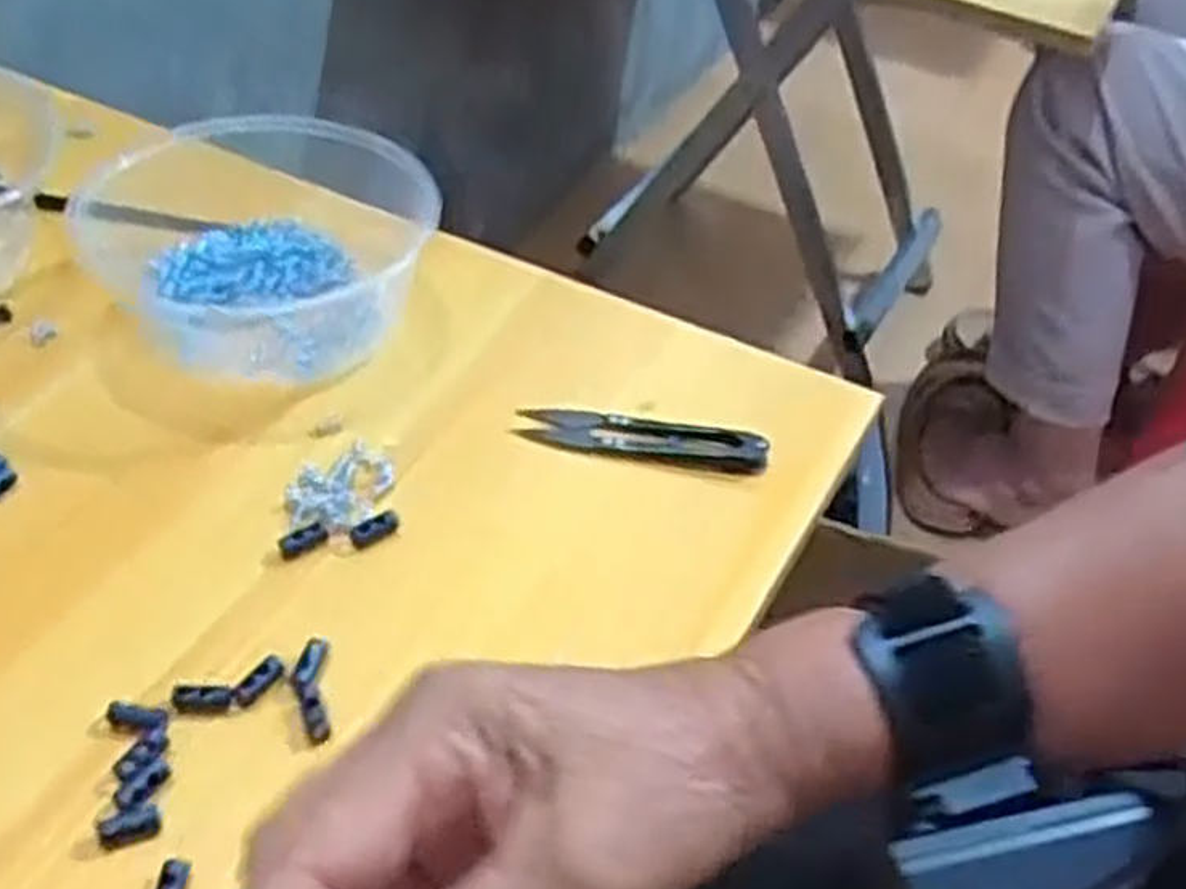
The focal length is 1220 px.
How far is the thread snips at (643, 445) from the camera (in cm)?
50.2
